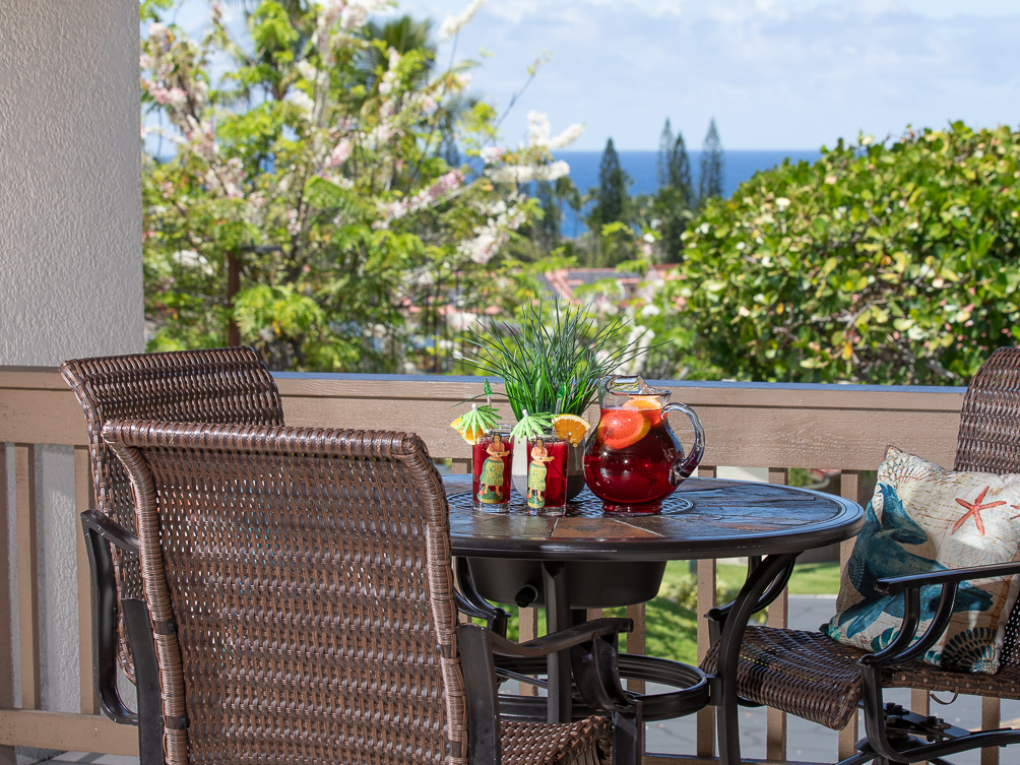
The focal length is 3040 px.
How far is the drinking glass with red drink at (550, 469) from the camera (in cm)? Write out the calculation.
Endpoints: (549, 435), (546, 515)
True size ≈ 14.1 cm
Apparent size = sqrt((549 - 546)^2 + (515 - 435)^2) = 80 px
Depth = focal length * true size / apparent size = 3040 * 14.1 / 80 = 535.8 cm
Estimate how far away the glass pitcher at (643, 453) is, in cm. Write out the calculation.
Endpoints: (640, 376), (640, 514)
True size ≈ 24.4 cm
Apparent size = 514 - 376 = 138 px
Depth = focal length * true size / apparent size = 3040 * 24.4 / 138 = 537.5 cm
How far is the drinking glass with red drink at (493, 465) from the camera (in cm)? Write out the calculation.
Endpoints: (493, 428), (492, 512)
True size ≈ 15.0 cm
Apparent size = sqrt((493 - 492)^2 + (512 - 428)^2) = 84 px
Depth = focal length * true size / apparent size = 3040 * 15.0 / 84 = 542.9 cm
